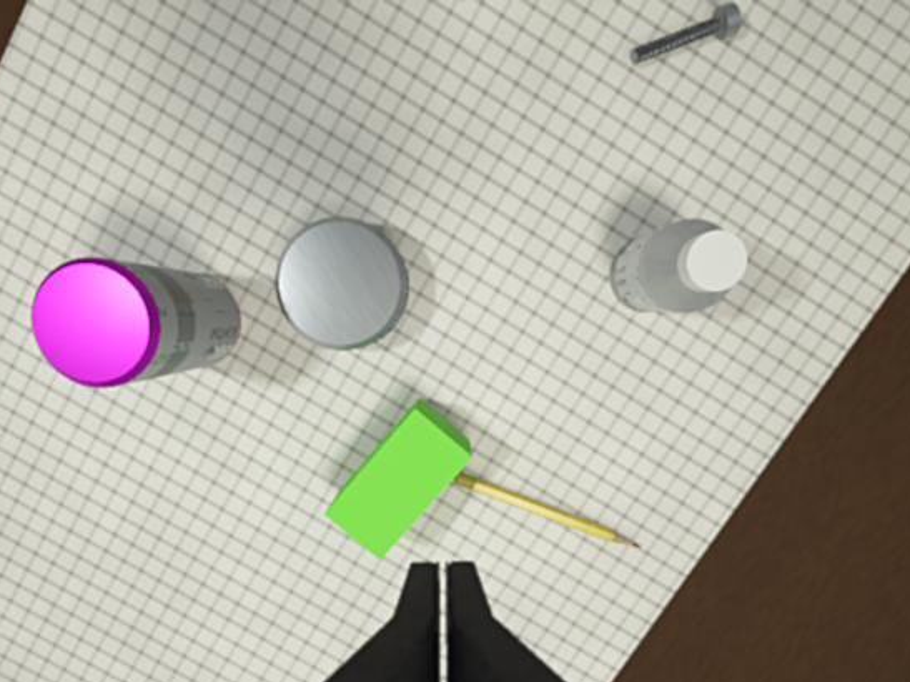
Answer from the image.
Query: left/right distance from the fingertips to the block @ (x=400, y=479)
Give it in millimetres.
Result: left by 26 millimetres
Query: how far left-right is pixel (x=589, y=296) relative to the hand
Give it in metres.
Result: right by 0.103 metres
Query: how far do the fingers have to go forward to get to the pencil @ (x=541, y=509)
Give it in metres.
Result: 0.285 metres
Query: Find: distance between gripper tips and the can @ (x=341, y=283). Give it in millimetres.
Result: 281 millimetres
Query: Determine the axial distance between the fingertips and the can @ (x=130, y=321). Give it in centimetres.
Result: 17.9 centimetres
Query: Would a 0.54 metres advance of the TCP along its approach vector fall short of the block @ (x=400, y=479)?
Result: nope
